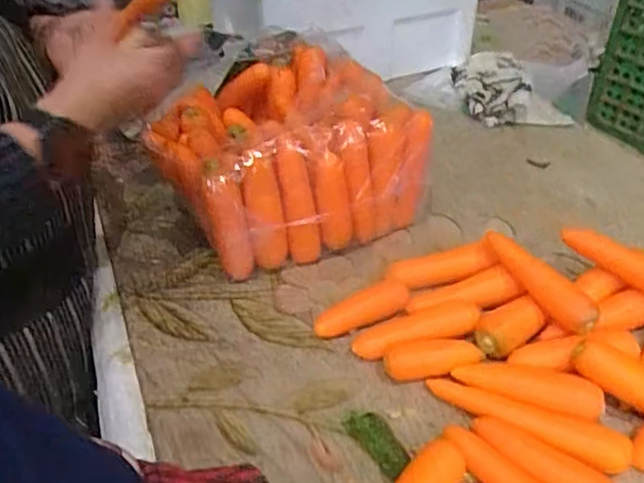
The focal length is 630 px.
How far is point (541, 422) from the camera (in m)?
0.570
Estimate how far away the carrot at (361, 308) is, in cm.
69.0
